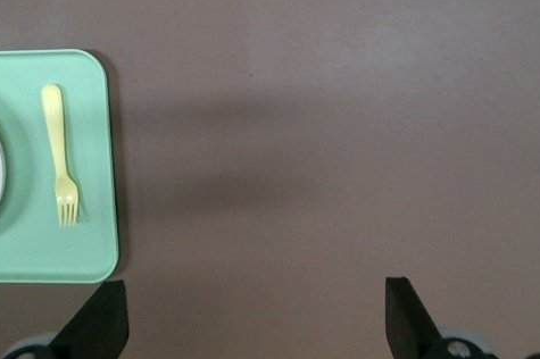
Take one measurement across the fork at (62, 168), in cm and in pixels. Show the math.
Actual size ≈ 16.0 cm
Edges: (51, 85), (71, 224)
Size in pixels = √((71 − 51)² + (224 − 85)²) = 140 px
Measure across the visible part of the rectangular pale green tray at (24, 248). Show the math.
Actual size ≈ 26.8 cm
Edges: (18, 51), (18, 281)
Size in pixels = 281 − 51 = 230 px
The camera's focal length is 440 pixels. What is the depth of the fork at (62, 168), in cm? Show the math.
Depth = focal length × actual size / size in pixels = 440 × 16.0 / 140 = 50.3 cm
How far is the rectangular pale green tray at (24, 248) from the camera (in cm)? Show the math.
Depth = focal length × actual size / size in pixels = 440 × 26.8 / 230 = 51.3 cm
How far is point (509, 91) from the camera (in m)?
0.457
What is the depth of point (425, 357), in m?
0.104
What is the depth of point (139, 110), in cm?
48.6
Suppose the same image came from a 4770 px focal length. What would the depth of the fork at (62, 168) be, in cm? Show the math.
Depth = focal length × actual size / size in pixels = 4770 × 16.0 / 140 = 545.1 cm
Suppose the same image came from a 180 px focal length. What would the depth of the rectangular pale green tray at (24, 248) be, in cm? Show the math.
Depth = focal length × actual size / size in pixels = 180 × 26.8 / 230 = 21.0 cm
